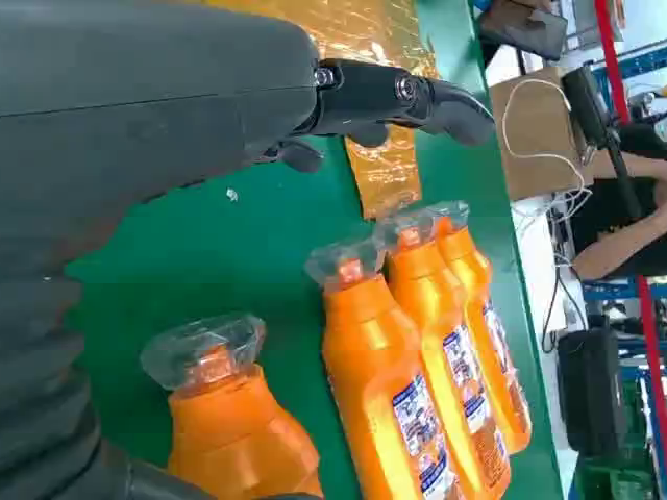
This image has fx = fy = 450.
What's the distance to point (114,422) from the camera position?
It's about 249 mm away.
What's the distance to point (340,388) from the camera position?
It's about 341 mm away.
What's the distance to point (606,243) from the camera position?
It's about 1064 mm away.
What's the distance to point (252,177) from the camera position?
It's about 347 mm away.
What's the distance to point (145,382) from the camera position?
It's about 264 mm away.
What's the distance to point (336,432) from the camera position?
It's about 361 mm away.
